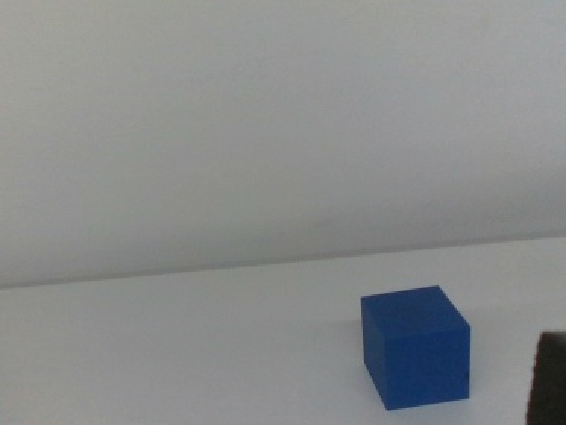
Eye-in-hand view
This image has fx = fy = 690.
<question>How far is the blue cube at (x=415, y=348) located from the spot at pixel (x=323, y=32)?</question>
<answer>11.0in.</answer>
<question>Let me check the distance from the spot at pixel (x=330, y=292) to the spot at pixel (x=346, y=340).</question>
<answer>2.7in.</answer>
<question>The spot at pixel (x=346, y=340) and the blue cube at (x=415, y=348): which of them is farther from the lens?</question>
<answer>The spot at pixel (x=346, y=340).</answer>
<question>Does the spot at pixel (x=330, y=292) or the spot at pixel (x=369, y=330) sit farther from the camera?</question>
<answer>The spot at pixel (x=330, y=292).</answer>
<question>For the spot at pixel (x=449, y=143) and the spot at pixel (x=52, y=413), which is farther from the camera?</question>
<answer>The spot at pixel (x=449, y=143).</answer>
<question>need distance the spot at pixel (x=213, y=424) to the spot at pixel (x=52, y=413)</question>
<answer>4.2in.</answer>
